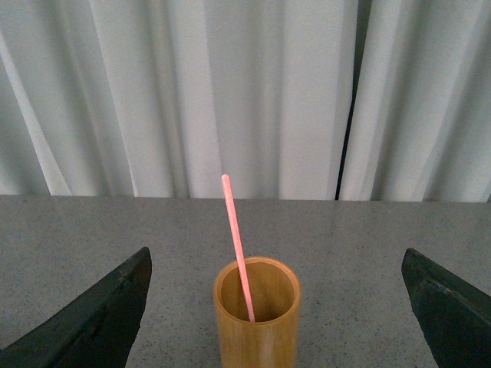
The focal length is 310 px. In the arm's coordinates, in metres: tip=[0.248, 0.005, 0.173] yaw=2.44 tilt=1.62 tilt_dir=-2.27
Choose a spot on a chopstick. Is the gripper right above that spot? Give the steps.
Chopstick: at (238, 246)
Where the gripper would land: below the image
Offset right in the image ≈ -0.019 m
Offset up in the image ≈ 0.167 m
Image right, in the arm's axes = (cos(yaw), sin(yaw)) = (cos(2.44), sin(2.44)) = (-0.764, 0.645)
Image up, in the arm's axes = (-sin(yaw), cos(yaw)) = (-0.645, -0.764)
Move = offset right × image right + offset up × image up = -0.019 × (-0.764, 0.645) + 0.167 × (-0.645, -0.764) = (-0.093, -0.140) m
Target = tip + move = (0.248, 0.005) + (-0.093, -0.140) = (0.155, -0.135) m
Distance to move = √((-0.093)² + (-0.140)²) = 0.168 m
Lined up (within 0.02 m)? 0.168 ≥ 0.02, so no
